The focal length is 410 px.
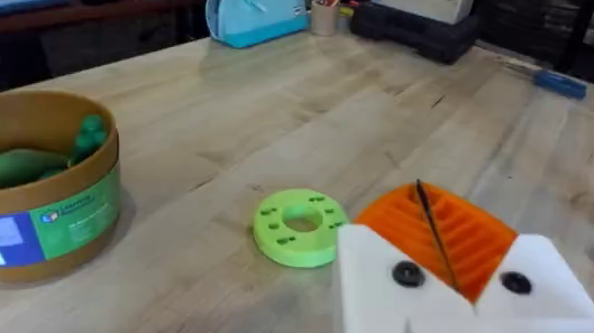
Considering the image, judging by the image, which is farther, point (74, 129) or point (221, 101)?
point (221, 101)

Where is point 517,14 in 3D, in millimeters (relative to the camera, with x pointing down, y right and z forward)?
(-607, 875, 1587)

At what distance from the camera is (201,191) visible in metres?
0.426

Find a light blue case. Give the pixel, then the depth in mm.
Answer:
[257, 14], 751 mm

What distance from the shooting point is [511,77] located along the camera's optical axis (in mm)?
771

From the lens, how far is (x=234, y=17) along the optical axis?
2.369 ft

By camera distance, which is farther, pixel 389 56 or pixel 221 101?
pixel 389 56

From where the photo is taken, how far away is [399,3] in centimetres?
83.2

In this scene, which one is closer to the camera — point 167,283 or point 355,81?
point 167,283

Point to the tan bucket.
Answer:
[47, 219]

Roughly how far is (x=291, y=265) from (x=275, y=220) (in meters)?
0.044

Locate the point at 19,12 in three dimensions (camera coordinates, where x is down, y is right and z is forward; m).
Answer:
(-0.381, -0.686, 1.058)

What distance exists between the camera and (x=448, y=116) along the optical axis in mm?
614

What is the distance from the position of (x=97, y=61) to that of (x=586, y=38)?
2.246 metres

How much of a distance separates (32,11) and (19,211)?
1029 millimetres

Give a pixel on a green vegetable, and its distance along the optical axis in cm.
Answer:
(14,168), 33.0 cm

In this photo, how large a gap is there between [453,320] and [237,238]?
0.300 meters

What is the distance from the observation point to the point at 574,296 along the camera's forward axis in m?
0.106

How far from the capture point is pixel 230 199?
16.52 inches

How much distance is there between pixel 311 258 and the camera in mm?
347
